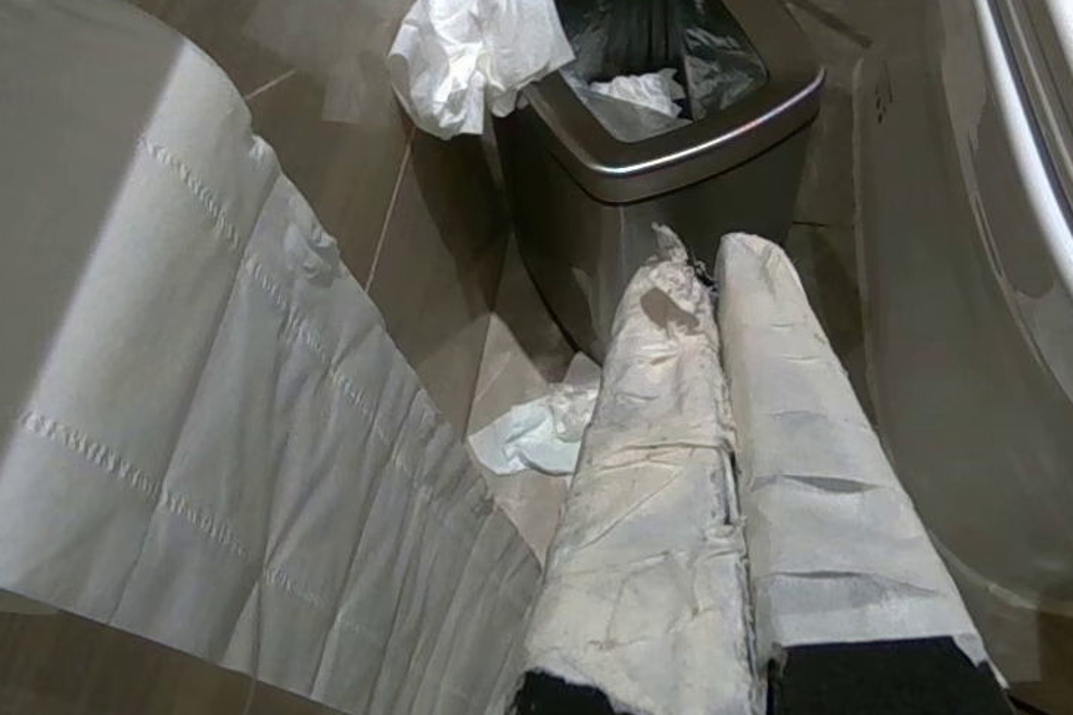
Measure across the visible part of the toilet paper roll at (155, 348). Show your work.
True size: about 10.0 cm
Edges: (77, 613), (233, 87)
Size in pixels = sqrt((233 - 77)^2 + (613 - 87)^2) = 549 px
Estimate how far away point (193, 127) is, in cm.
17.6
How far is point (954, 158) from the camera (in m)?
0.486
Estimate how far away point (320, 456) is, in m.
0.245
